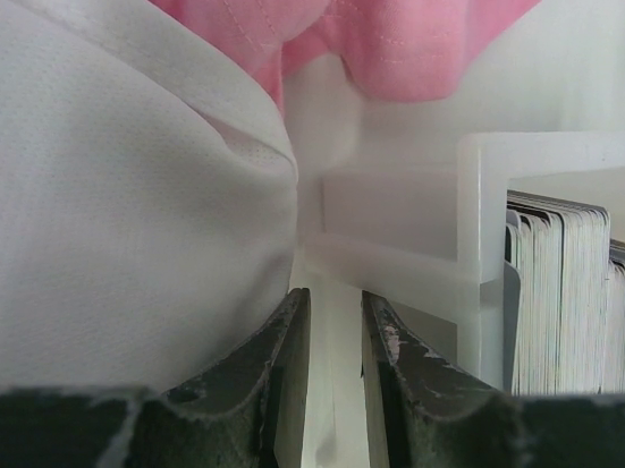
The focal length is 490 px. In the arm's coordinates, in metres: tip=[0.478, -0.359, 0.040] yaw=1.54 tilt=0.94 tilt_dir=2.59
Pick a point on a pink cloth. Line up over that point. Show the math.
Pink cloth: pixel (408, 17)
Going straight down, the gripper lands at: (335, 298)
Error right in the picture ≈ 0.014 m
Error up in the picture ≈ 0.080 m
Picture right, in the arm's axes = (cos(yaw), sin(yaw)) = (cos(1.54), sin(1.54)) = (0.031, 1.000)
Picture up, in the arm's axes = (-sin(yaw), cos(yaw)) = (-1.000, 0.031)
Move = error right * picture right + error up * picture up = 0.014 * (0.031, 1.000) + 0.080 * (-1.000, 0.031) = (-0.080, 0.016) m
New position = tip + move = (0.478, -0.359) + (-0.080, 0.016) = (0.398, -0.343) m
Length of the move = sqrt((-0.080)^2 + 0.016^2) = 0.082 m
Lined up already (within 0.02 m)? 0.082 >= 0.02, so no
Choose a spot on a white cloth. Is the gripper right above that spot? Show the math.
White cloth: pixel (74, 172)
Going straight down, the gripper lands at: (335, 298)
Error right in the picture ≈ -0.072 m
Error up in the picture ≈ 0.037 m
Picture right, in the arm's axes = (cos(yaw), sin(yaw)) = (cos(1.54), sin(1.54)) = (0.031, 1.000)
Picture up, in the arm's axes = (-sin(yaw), cos(yaw)) = (-1.000, 0.031)
Move = error right * picture right + error up * picture up = -0.072 * (0.031, 1.000) + 0.037 * (-1.000, 0.031) = (-0.039, -0.071) m
New position = tip + move = (0.478, -0.359) + (-0.039, -0.071) = (0.439, -0.430) m
Length of the move = sqrt((-0.039)^2 + (-0.071)^2) = 0.081 m
Lined up (within 0.02 m)? 0.081 >= 0.02, so no
